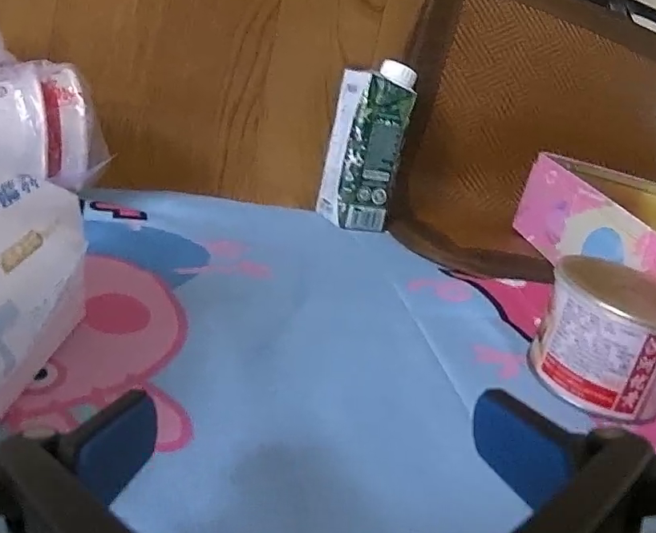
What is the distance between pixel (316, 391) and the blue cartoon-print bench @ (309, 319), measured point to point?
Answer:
It's about 5.9 centimetres.
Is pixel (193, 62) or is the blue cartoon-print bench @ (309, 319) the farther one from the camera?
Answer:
Pixel (193, 62) lies farther out.
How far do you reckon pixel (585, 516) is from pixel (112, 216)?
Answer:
Around 33.5 centimetres, point to point.
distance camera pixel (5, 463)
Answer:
8.0 centimetres from the camera.
